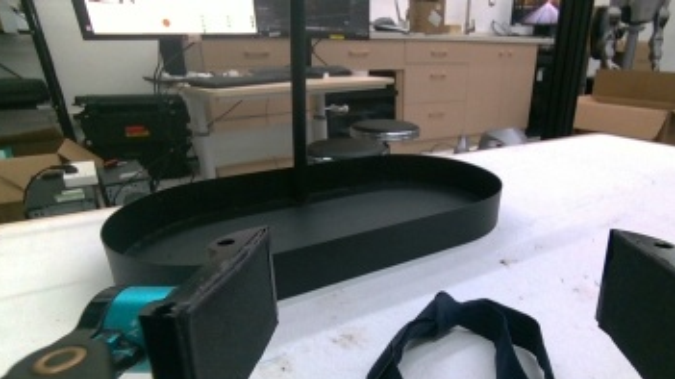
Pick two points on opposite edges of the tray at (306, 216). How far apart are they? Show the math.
Actual size ≈ 25.8 cm
Edges: (108, 259), (498, 202)
Size in pixels = √((498 - 108)² + (259 - 202)²) = 394 px
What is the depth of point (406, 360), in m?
0.20
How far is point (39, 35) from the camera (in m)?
2.15
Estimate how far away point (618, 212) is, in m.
0.38
